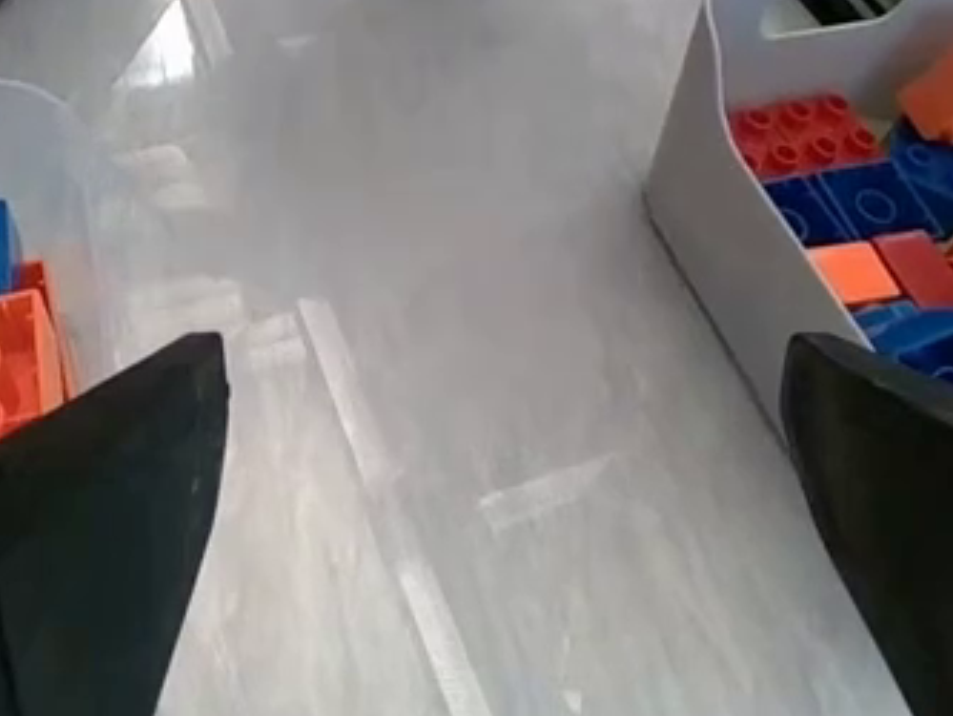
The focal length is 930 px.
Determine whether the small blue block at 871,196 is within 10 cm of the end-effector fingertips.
no

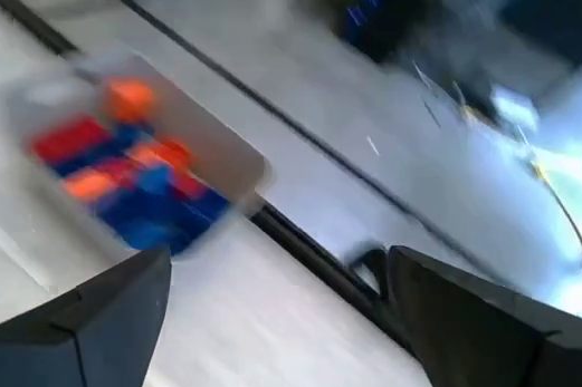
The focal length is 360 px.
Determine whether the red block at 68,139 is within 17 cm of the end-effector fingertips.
no

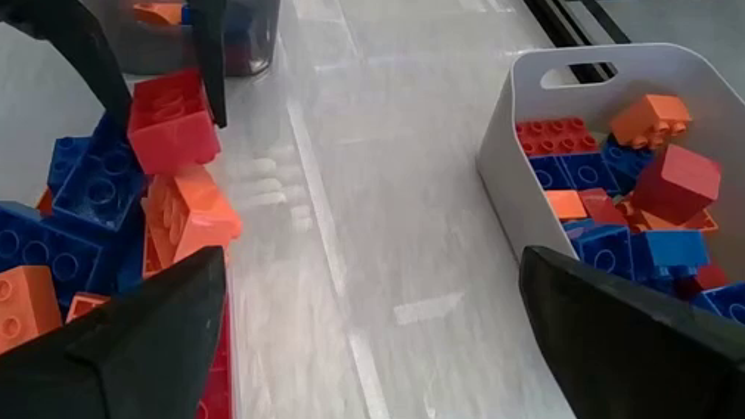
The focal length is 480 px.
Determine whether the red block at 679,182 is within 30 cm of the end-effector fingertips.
yes

